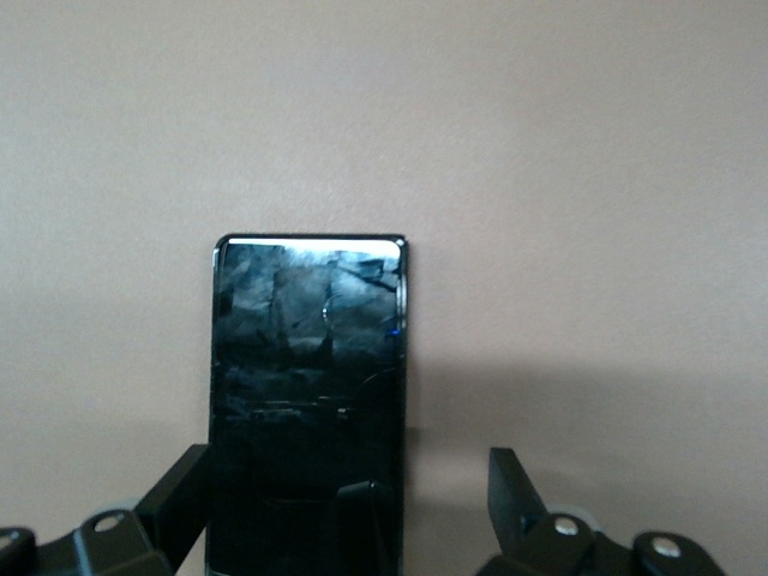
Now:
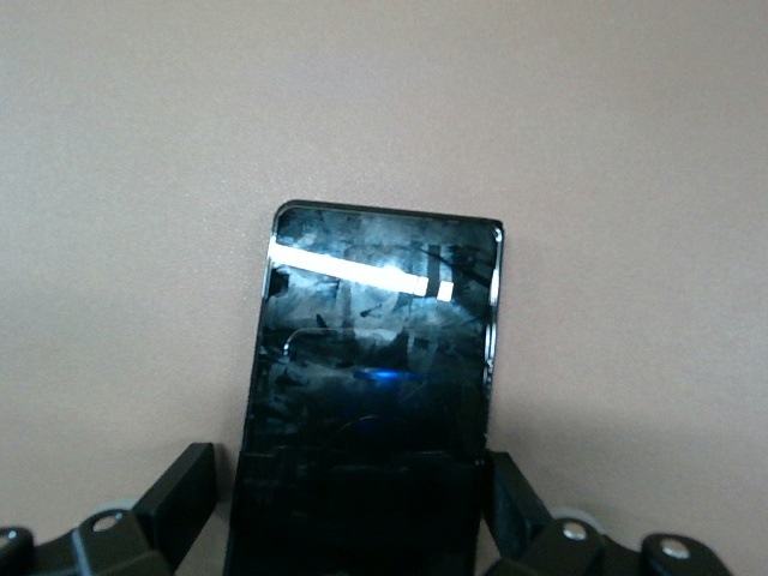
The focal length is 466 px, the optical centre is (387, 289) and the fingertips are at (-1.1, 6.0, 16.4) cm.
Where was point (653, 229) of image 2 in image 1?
[540, 227]
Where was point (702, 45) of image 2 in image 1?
[580, 50]
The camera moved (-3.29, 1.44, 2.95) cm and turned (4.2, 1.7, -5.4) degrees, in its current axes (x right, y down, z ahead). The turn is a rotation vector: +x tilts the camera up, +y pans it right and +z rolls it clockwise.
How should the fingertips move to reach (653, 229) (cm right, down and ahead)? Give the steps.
Match in image 1: (540, 227)
Lens distortion: small
Corrected for the turn = (540, 227) rotated by (-4.2, -1.7, 5.4) degrees = (527, 276)
Disparity in x = 527 - 653 = -126 px
Pixels from centre = 527 - 387 = 140 px
Depth = (focal length * move right - pixels from centre * move ahead) / disparity = (466 * (-3.29) - 140 * 2.95) / (-126) = (-1533.14 - 413) / (-126) = -1946.14 / (-126) = 15.4 cm
Right of the camera = (x - centre x) * depth / focal length = (653 - 387) * 15.4 / 466 = 8.8 cm
Down from the camera = (y - centre y) * depth / focal length = (229 - 289) * 15.4 / 466 = -2.0 cm
From the fingertips = (right, down, depth) - fingertips = (8.8, -2.0, 15.4) - (-1.1, 6.0, 16.4) = (9.9, -8.0, -1.0) cm
If I closed now, would that point be between the fingertips? no
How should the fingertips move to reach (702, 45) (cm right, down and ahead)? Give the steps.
Match in image 1: (580, 50)
Lens distortion: small
Corrected for the turn = (580, 50) rotated by (-4.2, -1.7, 5.4) degrees = (577, 112)
Disparity in x = 577 - 702 = -125 px
Pixels from centre = 577 - 387 = 190 px
Depth = (focal length * move right - pixels from centre * move ahead) / disparity = (466 * (-3.29) - 190 * 2.95) / (-125) = (-1533.14 - 560.5) / (-125) = -2093.64 / (-125) = 16.7 cm
Right of the camera ≈ 11.4 cm
Down from the camera ≈ -8.9 cm
From the fingertips = (right, down, depth) - fingertips = (11.4, -8.9, 16.7) - (-1.1, 6.0, 16.4) = (12.5, -14.9, 0.3) cm
If I closed now, would that point be between the fingertips? no
